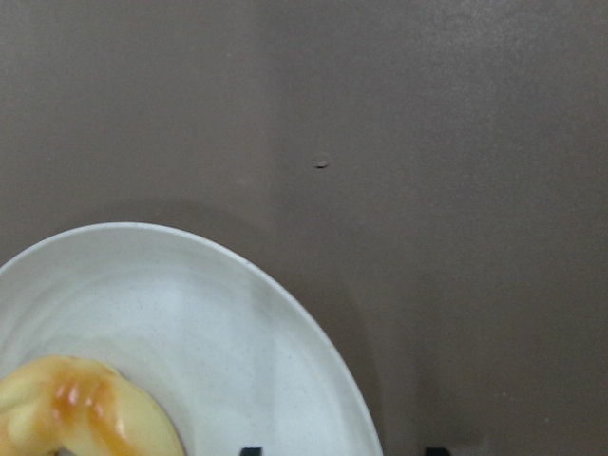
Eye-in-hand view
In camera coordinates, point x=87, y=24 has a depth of 8 inches.
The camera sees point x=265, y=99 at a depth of 7 inches.
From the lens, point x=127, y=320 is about 8 inches away.
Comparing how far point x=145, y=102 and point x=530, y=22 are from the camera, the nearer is point x=530, y=22.
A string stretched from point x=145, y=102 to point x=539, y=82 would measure 6 inches.
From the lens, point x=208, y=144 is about 7 inches away.
